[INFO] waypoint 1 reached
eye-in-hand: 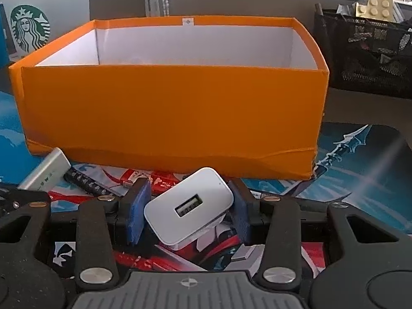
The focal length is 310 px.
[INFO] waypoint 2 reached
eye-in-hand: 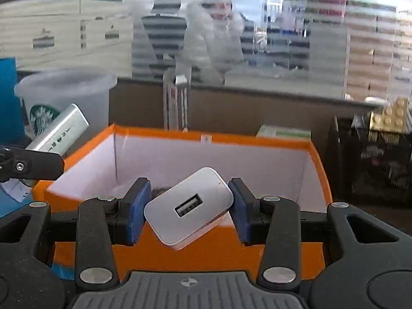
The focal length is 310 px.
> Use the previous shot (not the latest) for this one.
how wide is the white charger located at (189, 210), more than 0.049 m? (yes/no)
no
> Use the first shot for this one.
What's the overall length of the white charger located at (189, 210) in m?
About 0.037 m.
